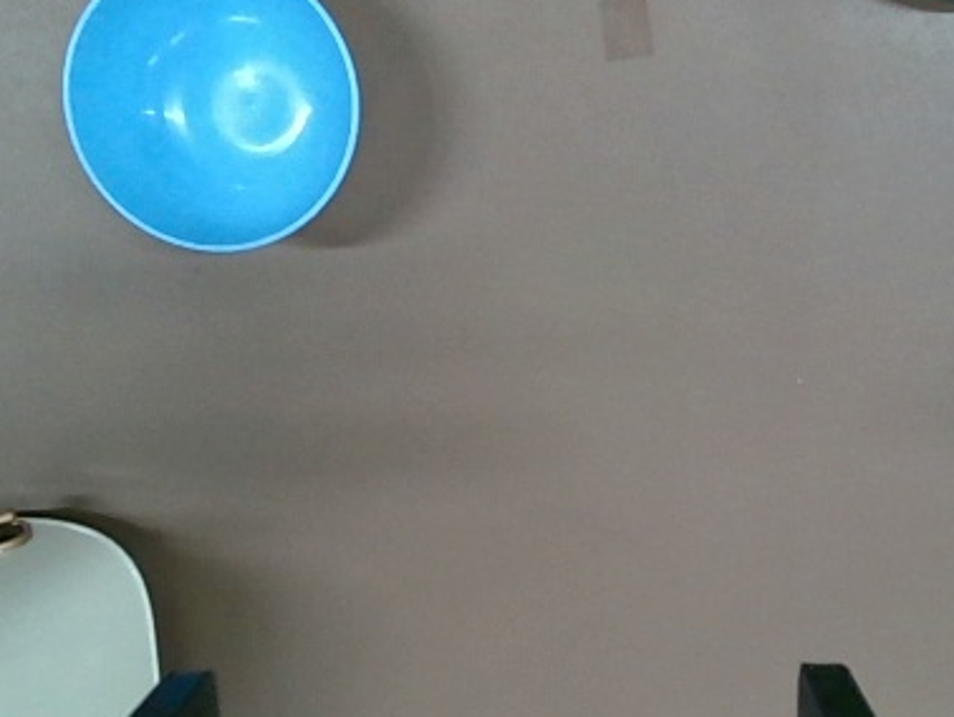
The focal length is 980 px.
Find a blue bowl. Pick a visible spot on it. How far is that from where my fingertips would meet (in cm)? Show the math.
Where the fingertips would meet: at (514, 686), depth ≈ 16.4 cm
Blue bowl: at (210, 89), depth ≈ 47.8 cm
Ahead = object depth − fingertip depth = 47.8 − 16.4 = 31.4 cm
Right of the fingertips ≈ -16.8 cm
Down from the fingertips ≈ -17.3 cm
Straight-line distance = √(ahead² + right² + down²) = √(31.4² + (-16.8)² + (-17.3)²) = 39.6 cm
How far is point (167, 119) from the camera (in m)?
0.48
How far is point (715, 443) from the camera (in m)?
0.52
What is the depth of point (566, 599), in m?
0.54
